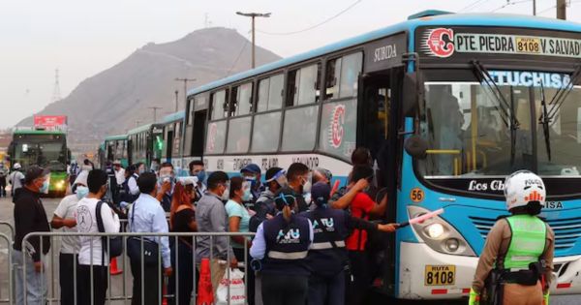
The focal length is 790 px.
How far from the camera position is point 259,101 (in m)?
13.4

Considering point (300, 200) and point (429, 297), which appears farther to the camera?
point (429, 297)

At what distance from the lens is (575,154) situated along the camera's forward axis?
850 cm

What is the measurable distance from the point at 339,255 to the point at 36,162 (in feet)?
100

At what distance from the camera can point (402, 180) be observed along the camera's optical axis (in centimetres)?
823

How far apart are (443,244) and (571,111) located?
2038 mm

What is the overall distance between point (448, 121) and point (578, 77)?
1.61 meters

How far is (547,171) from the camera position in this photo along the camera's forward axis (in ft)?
27.1

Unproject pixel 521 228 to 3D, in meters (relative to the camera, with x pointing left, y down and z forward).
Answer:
(-1.44, 0.48, 4.91)

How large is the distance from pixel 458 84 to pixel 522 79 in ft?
2.35

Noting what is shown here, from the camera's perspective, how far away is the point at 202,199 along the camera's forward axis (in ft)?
26.6

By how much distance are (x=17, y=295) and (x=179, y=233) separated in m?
2.01

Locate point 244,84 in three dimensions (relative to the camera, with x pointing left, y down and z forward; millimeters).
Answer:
(830, -1223, 14211)

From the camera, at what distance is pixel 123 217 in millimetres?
11797

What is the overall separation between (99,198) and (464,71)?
3.96 metres

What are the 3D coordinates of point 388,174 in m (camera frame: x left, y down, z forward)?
(-1.04, 0.24, 8.34)

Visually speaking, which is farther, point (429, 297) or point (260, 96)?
point (260, 96)

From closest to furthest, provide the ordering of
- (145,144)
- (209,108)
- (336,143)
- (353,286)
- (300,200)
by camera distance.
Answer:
1. (300,200)
2. (353,286)
3. (336,143)
4. (209,108)
5. (145,144)

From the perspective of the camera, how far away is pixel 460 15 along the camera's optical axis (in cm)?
866

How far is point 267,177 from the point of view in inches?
350

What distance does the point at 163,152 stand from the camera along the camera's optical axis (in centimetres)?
3203

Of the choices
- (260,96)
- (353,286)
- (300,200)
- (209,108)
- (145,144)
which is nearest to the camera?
(300,200)

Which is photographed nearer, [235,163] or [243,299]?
[243,299]
